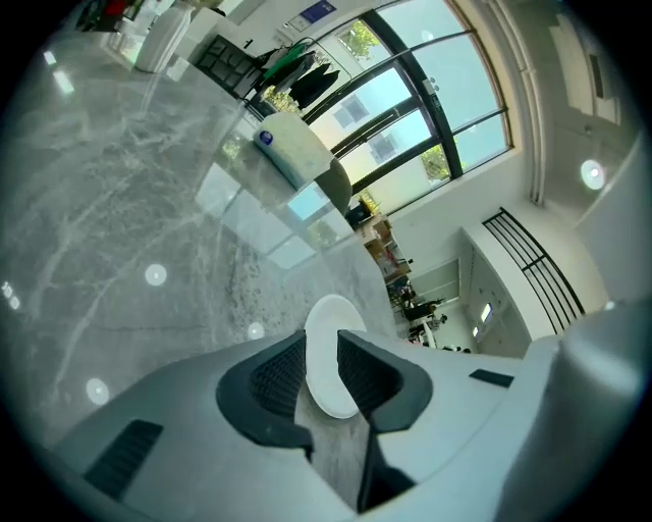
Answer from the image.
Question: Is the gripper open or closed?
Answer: The gripper is open, with a gap visible between its two fingers.

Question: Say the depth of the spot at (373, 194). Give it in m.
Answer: Roughly 3.10m

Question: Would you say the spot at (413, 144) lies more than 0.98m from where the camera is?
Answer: Yes

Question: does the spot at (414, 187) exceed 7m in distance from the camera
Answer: No

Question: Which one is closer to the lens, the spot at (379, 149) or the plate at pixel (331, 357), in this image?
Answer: The plate at pixel (331, 357)

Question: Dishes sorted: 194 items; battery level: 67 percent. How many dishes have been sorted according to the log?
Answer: 194 items

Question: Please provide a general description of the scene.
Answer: A wide-angle view shows a glossy grey marble-patterned surface with a white oval object between two black gripper fingers. Beyond it are a large black-framed window, dark garments on hangers, and a white-walled interior with a black railing. Bright lights are reflected in the polished surface.

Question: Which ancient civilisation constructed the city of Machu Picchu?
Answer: Machu Picchu was constructed by the Inca civilisation.

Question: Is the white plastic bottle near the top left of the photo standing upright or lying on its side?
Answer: The white bottle is standing upright.

